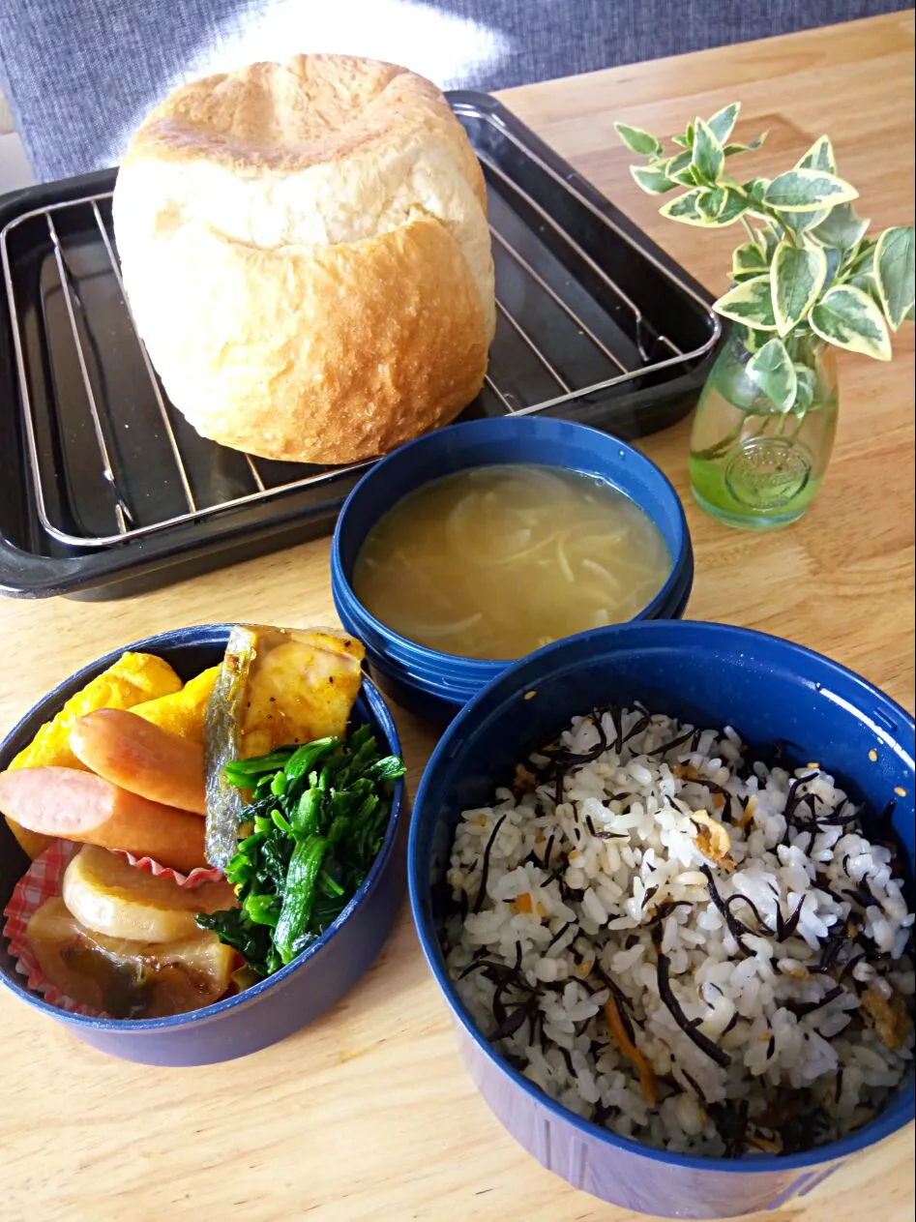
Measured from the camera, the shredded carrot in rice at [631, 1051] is 0.342 m away.
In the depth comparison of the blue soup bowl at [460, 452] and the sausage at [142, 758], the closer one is the sausage.
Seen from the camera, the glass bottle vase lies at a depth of 0.463 m.
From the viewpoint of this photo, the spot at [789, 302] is 0.401 m away.
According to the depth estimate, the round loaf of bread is 0.446 m from the camera.
